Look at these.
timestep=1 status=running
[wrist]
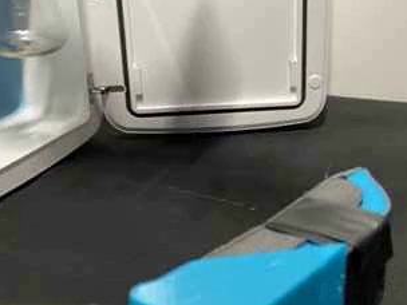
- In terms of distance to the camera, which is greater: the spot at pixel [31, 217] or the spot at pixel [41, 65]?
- the spot at pixel [41, 65]
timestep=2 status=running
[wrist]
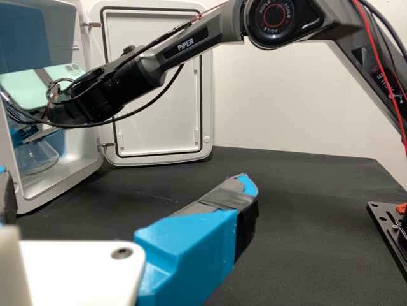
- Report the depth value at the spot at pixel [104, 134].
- 65.6 centimetres
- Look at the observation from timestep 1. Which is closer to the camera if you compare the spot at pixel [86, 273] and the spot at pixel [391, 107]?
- the spot at pixel [86, 273]
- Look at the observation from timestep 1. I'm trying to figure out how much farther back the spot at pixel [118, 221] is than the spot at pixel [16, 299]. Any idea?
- 9.4 centimetres
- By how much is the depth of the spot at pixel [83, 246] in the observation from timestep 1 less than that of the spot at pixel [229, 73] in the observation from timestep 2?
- 28.8 centimetres
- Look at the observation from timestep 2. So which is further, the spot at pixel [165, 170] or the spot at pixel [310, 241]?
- the spot at pixel [165, 170]
